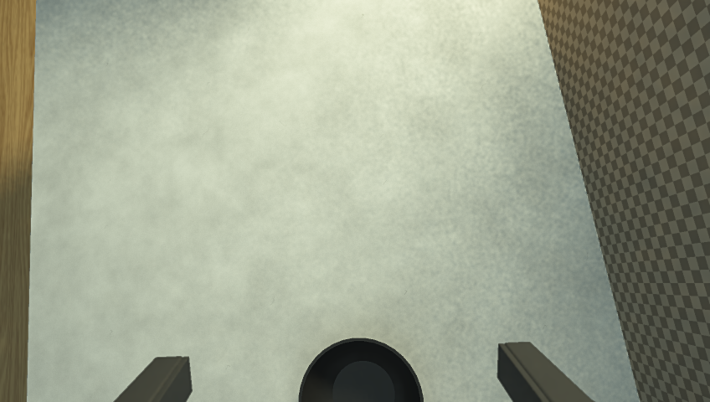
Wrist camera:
What is the depth value of point 673,127?
Answer:
650 millimetres
What's the depth of point 490,313 in this frame?
Answer:
432 millimetres
What depth does the camera see the bowl at 360,374 at?
Answer:
430 millimetres
Point 563,252 is how far from the camera?
Answer:
435 millimetres
